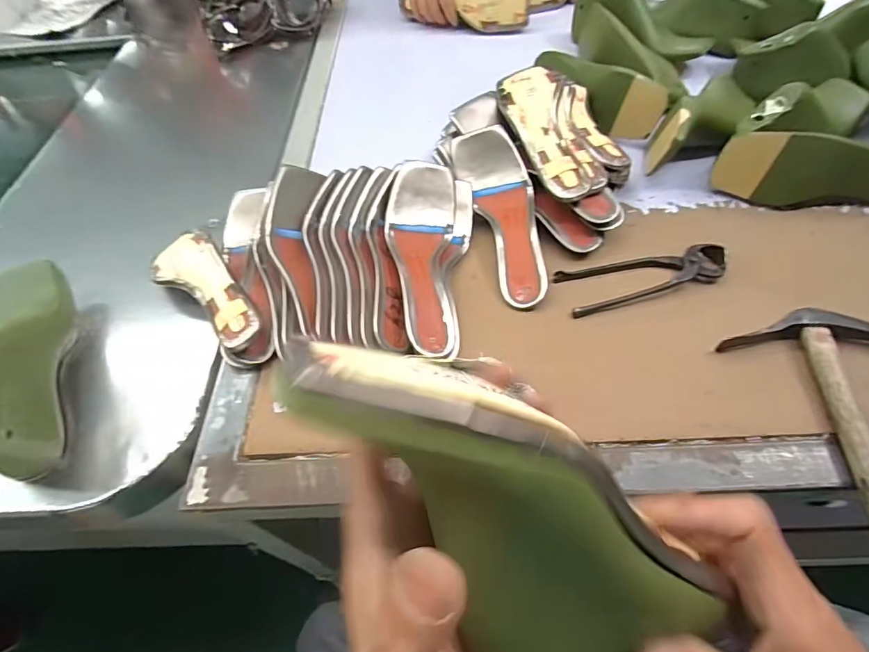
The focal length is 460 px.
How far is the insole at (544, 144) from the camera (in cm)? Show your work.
Opposite edges: (521, 69), (566, 202)
Physical size ~ 16.2 cm
Apparent size = sqrt((566 - 521)**2 + (202 - 69)**2) = 140 px
Distance = focal length * physical size / apparent size = 460 * 16.2 / 140 = 53.2 cm
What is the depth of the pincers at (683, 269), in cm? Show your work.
Opposite edges: (553, 282), (724, 250)
Physical size ~ 18.2 cm
Apparent size = sqrt((724 - 553)**2 + (282 - 250)**2) = 174 px
Distance = focal length * physical size / apparent size = 460 * 18.2 / 174 = 48.1 cm
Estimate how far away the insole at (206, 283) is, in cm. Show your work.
Opposite edges: (168, 245), (257, 332)
Physical size ~ 12.7 cm
Apparent size = sqrt((257 - 168)**2 + (332 - 245)**2) = 124 px
Distance = focal length * physical size / apparent size = 460 * 12.7 / 124 = 47.1 cm
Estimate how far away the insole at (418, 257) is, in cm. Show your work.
Opposite edges: (418, 161), (424, 355)
Physical size ~ 20.1 cm
Apparent size = sqrt((424 - 418)**2 + (355 - 161)**2) = 194 px
Distance = focal length * physical size / apparent size = 460 * 20.1 / 194 = 47.7 cm
